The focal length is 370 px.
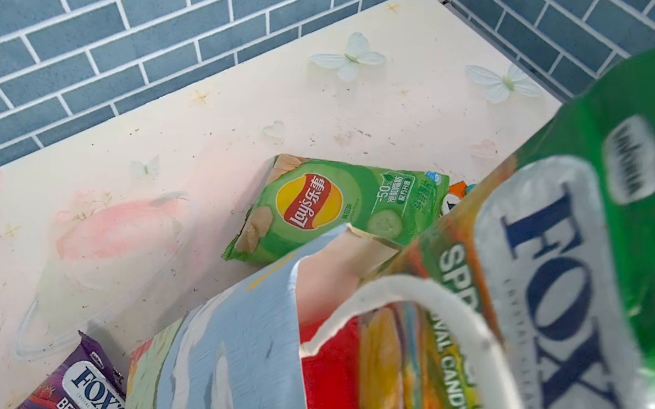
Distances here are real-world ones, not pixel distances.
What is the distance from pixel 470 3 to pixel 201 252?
2.155ft

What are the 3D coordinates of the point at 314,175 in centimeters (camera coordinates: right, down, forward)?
(-1.9, -2.8, 44.6)

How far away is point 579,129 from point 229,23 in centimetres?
60.4

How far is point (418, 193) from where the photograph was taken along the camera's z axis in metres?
0.424

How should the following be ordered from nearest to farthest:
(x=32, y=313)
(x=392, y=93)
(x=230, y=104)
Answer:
(x=32, y=313) → (x=230, y=104) → (x=392, y=93)

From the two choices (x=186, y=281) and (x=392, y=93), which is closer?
(x=186, y=281)

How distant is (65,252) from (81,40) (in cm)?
26.8

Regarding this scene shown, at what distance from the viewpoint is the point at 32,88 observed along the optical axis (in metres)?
0.485

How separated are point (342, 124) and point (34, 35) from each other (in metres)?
0.417

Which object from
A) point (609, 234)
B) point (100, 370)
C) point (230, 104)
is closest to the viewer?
point (609, 234)

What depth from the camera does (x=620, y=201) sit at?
9.2cm

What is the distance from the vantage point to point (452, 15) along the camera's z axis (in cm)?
74.5

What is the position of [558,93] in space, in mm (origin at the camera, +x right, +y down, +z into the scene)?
(362, -157, 702)

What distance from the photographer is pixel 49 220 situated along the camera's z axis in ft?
1.468

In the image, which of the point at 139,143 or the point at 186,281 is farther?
the point at 139,143

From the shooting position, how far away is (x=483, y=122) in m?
0.611

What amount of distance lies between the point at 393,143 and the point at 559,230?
0.478m

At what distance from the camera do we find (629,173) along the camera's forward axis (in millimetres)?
93

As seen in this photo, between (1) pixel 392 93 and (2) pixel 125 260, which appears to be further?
(1) pixel 392 93

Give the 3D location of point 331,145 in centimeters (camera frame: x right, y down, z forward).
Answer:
(0.1, -7.4, 56.1)

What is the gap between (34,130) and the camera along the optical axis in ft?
1.694

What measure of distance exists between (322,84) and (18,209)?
0.474m

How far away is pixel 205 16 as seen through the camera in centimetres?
58.2
